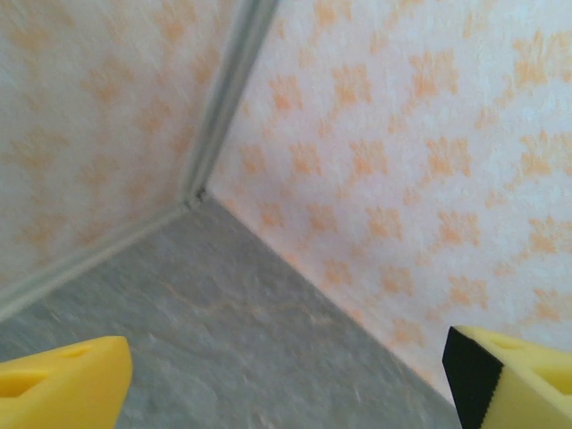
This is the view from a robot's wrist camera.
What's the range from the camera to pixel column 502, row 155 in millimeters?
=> 377
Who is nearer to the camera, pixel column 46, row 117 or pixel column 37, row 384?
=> pixel column 37, row 384
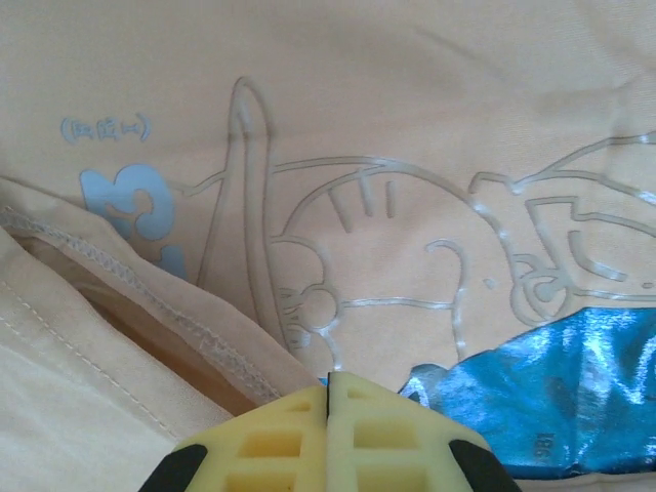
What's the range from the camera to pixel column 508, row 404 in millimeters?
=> 147
